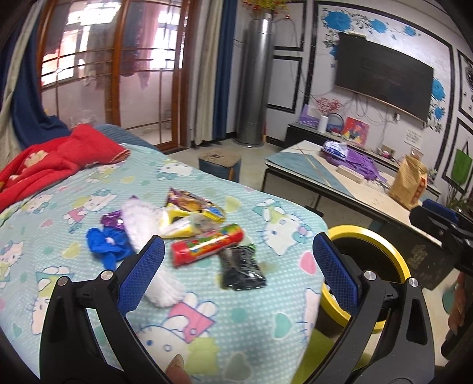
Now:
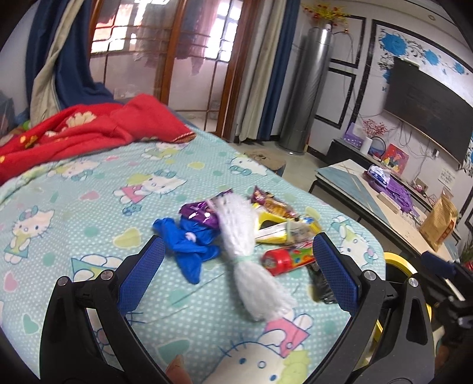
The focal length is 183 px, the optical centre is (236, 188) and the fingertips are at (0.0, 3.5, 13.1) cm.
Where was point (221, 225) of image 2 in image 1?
[125, 227]
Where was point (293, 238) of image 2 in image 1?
[198, 230]
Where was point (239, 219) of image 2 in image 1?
[138, 220]
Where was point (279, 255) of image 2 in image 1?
[178, 247]
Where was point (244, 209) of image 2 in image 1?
[144, 210]
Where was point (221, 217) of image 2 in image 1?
[124, 220]
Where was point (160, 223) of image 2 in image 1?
[89, 234]
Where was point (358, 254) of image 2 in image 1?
[286, 235]
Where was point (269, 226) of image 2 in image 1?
[175, 221]
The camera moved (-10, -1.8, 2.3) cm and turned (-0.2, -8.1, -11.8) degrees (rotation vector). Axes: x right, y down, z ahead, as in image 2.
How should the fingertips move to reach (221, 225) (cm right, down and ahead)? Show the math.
In image 1: (125, 227)
Lens distortion: too large to triangulate
Depth by eye ≈ 18.6 cm
Right of the camera = (x - centre x) * depth / focal length = (221 - 236) * 18.6 / 183 = -1.5 cm
Down from the camera = (y - centre y) * depth / focal length = (225 - 188) * 18.6 / 183 = 3.8 cm
From the fingertips = (right, down, depth) - fingertips = (-1.5, 3.8, 18.6) - (0.0, 3.5, 13.1) = (-1.5, 0.3, 5.5) cm
If I closed now, would that point be between the fingertips? no
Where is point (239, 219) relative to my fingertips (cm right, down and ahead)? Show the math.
In image 1: (138, 220)
Lens distortion: too large to triangulate
Depth by eye ≈ 19.2 cm
Right of the camera = (x - centre x) * depth / focal length = (239 - 236) * 19.2 / 183 = 0.3 cm
Down from the camera = (y - centre y) * depth / focal length = (219 - 188) * 19.2 / 183 = 3.3 cm
From the fingertips = (right, down, depth) - fingertips = (0.3, 3.3, 19.2) - (0.0, 3.5, 13.1) = (0.3, -0.2, 6.1) cm
If I closed now, would that point be between the fingertips? no
